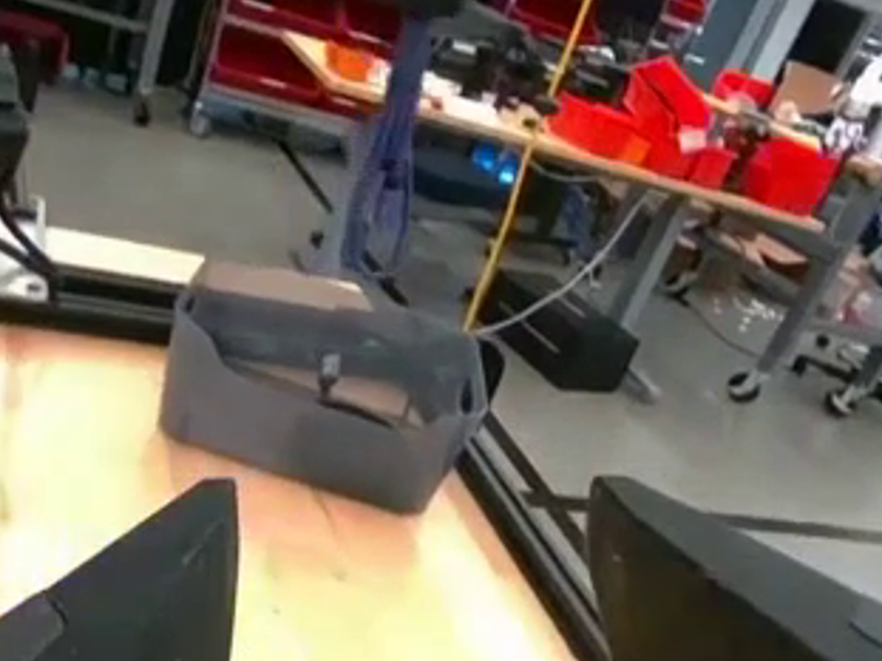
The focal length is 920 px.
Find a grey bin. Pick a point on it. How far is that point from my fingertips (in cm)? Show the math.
Where the fingertips would meet: at (411, 511), depth ≈ 10.9 cm
Grey bin: at (307, 341), depth ≈ 59.5 cm
Ahead = object depth - fingertip depth = 59.5 - 10.9 = 48.6 cm
Right of the fingertips ≈ -2.0 cm
Down from the fingertips ≈ -2.7 cm
Straight-line distance = √(ahead² + right² + down²) = √(48.6² + (-2.0)² + (-2.7)²) = 48.7 cm
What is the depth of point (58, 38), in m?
3.83
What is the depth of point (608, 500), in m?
0.10
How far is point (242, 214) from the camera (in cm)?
347.6
